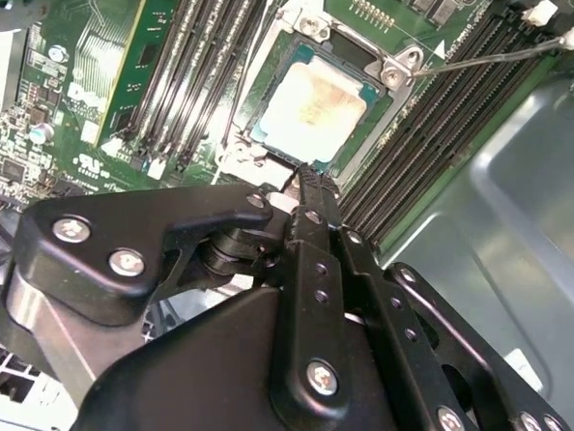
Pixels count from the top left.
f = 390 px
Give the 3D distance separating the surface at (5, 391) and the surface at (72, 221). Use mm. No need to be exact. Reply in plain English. Straight-line distance, the surface at (5, 391) to the surface at (72, 221): 211 mm.
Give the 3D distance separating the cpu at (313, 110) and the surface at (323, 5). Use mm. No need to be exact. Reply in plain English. Straight-line distance, the cpu at (313, 110) to the surface at (323, 5): 46 mm.
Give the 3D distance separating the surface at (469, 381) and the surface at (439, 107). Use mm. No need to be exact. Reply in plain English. Straight-line distance, the surface at (469, 381) to the surface at (439, 107): 141 mm.
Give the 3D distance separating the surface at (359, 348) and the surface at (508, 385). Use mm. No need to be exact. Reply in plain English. Straight-line distance, the surface at (359, 348) to the surface at (508, 385): 37 mm.
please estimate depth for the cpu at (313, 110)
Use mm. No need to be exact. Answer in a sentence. The distance between the lens and the cpu at (313, 110) is 189 mm.
